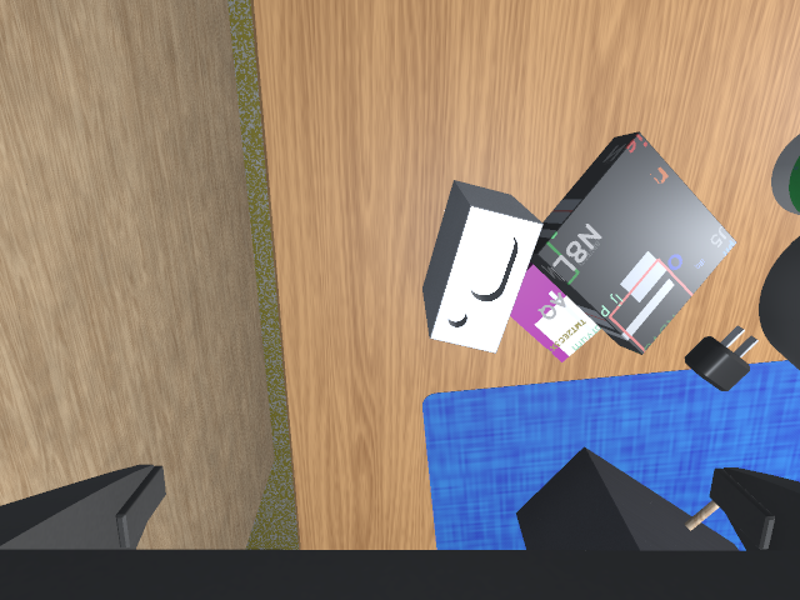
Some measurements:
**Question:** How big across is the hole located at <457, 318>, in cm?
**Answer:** 1.0 centimetres.

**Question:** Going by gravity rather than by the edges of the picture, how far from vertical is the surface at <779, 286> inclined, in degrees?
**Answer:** 6°.

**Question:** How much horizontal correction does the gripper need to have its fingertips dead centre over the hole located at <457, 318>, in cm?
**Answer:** 4.3 centimetres.

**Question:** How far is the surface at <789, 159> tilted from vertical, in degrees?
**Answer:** 0°.

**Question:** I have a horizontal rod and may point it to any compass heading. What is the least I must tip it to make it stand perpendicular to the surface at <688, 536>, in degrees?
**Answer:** 0°.

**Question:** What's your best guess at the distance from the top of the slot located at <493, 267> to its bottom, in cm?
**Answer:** 0.9 centimetres.

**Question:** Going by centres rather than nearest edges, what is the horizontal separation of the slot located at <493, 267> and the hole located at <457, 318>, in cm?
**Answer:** 3.1 centimetres.

